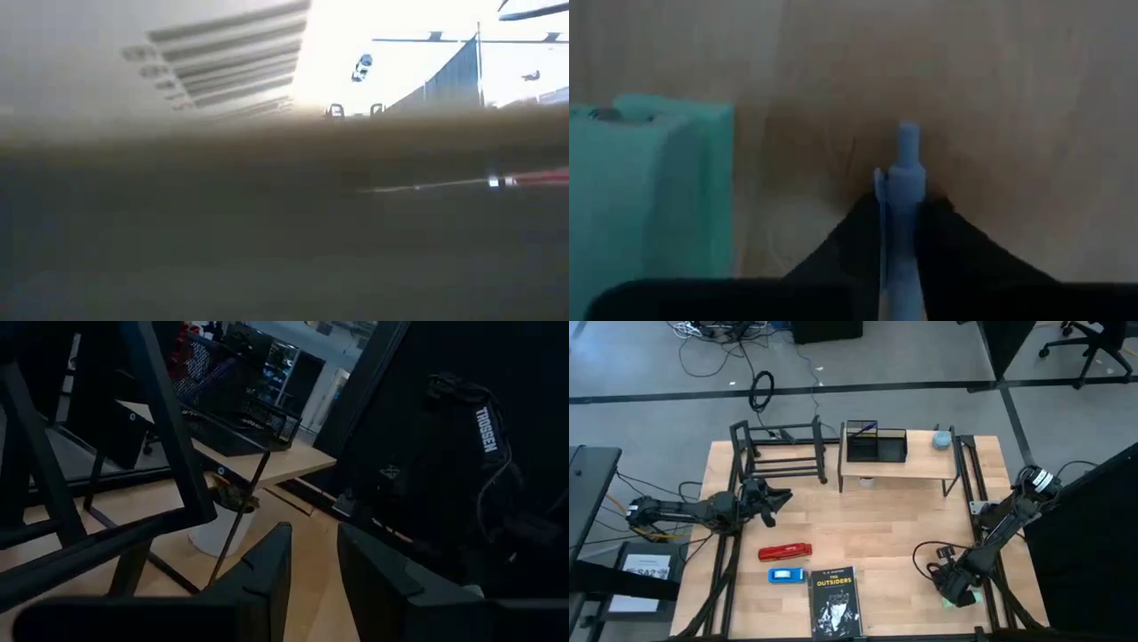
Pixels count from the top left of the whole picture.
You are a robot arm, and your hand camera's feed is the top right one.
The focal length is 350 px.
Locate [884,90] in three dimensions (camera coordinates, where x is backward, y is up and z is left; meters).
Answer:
(-0.085, 0.017, -0.008)

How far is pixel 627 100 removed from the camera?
0.290ft

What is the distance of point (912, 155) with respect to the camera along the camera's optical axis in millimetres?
91

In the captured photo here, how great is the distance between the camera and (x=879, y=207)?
93 millimetres

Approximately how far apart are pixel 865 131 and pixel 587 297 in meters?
0.069

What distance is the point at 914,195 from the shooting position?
93 mm

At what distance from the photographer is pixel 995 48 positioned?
0.265 ft

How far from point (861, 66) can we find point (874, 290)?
51mm

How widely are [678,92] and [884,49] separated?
54 millimetres

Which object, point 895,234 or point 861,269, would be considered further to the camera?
point 895,234

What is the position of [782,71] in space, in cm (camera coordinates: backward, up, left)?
(-8.4, 2.2, 1.7)

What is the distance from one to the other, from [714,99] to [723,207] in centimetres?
2.9

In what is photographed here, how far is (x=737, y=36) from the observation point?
8.2 centimetres

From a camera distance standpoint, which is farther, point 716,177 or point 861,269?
point 716,177

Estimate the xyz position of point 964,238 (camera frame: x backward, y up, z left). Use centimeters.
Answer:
(-7.4, -1.7, -2.4)

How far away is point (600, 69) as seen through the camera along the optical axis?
8.6 cm

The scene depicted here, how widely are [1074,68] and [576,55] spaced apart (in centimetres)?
12.3

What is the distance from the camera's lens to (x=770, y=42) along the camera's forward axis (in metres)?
0.082

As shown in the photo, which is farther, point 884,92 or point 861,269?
point 884,92

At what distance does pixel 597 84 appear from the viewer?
0.286 feet
